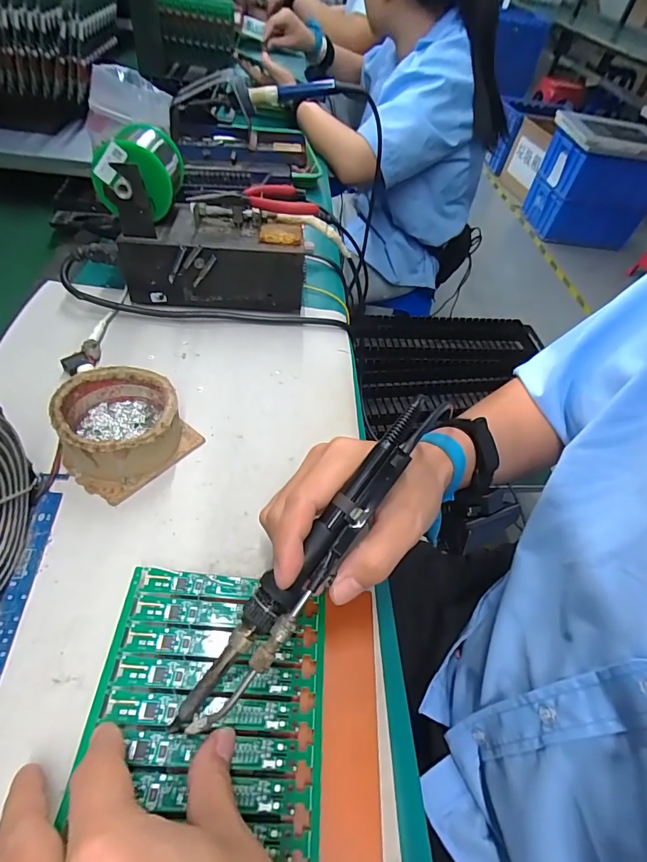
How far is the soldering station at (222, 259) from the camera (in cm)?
46.0
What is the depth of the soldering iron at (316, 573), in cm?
23.7
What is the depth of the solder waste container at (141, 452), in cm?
33.4
